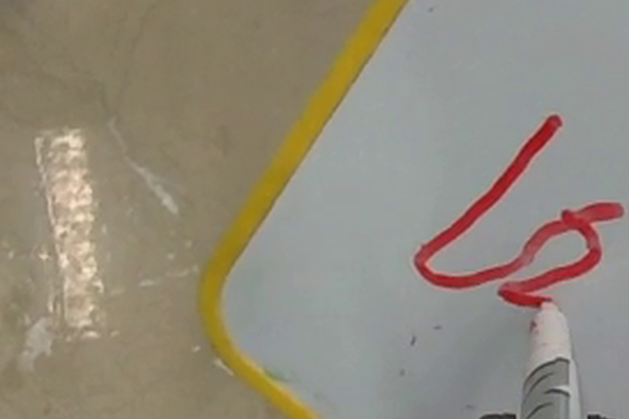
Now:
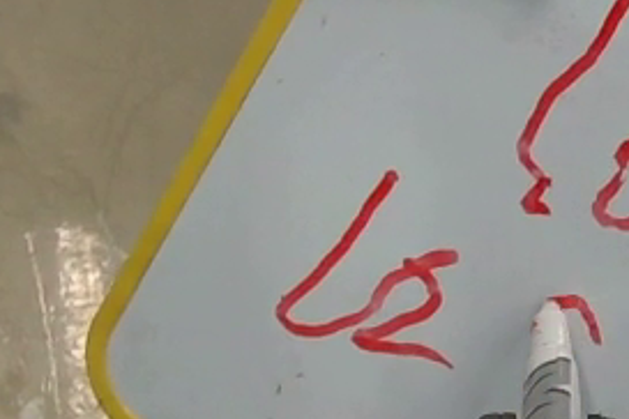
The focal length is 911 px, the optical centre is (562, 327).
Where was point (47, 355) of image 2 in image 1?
[56, 272]
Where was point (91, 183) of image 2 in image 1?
[102, 87]
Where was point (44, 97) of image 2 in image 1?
out of view
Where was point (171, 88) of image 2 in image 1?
out of view
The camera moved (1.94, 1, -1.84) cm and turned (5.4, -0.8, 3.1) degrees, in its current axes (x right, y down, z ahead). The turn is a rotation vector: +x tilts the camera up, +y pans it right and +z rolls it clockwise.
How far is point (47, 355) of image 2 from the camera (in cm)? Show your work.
Same point in image 1: (56, 272)
Lens distortion: small
Corrected for the turn = (56, 272) rotated by (-5.4, 0.8, -3.1) degrees = (73, 385)
Shift in y = 385 - 355 = 30 px
Pixels from centre = 385 - 327 = 58 px
Depth = (focal length * move down - pixels from centre * move ahead) / shift = (911 * 1 - 58 * (-1.84)) / 30 = (911 - (-106.72)) / 30 = 1017.72 / 30 = 33.9 cm
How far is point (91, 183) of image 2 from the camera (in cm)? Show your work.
Same point in image 1: (102, 87)
Lens distortion: small
Corrected for the turn = (102, 87) rotated by (-5.4, 0.8, -3.1) degrees = (117, 202)
Shift in x = 117 - 91 = 26 px
Pixels from centre = 117 - 562 = -445 px
Depth = (focal length * move right - pixels from centre * move ahead) / shift = (911 * 1.94 - (-445) * (-1.84)) / 26 = (1767.34 - 818.8) / 26 = 948.54 / 26 = 36.5 cm
